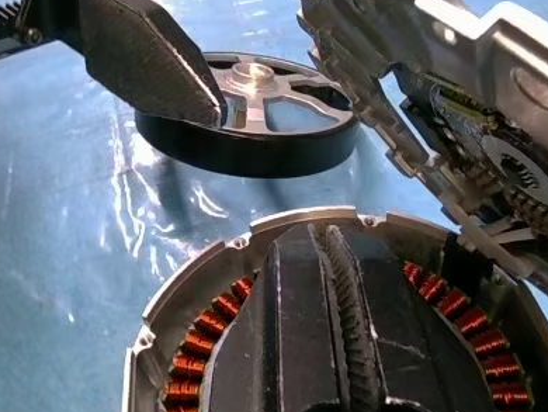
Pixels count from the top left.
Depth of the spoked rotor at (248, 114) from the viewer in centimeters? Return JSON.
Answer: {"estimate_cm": 18.3}
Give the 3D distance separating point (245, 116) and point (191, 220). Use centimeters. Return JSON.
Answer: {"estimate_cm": 4.1}
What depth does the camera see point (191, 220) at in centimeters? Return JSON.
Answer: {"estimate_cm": 19.5}
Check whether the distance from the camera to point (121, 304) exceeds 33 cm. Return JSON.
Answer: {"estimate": false}
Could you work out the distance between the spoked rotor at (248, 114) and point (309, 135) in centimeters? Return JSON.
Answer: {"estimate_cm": 2.2}
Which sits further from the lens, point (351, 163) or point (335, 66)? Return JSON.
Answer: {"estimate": "point (351, 163)"}
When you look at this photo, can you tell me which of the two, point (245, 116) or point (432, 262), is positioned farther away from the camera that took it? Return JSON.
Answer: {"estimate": "point (245, 116)"}
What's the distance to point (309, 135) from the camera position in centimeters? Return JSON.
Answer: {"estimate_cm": 17.9}
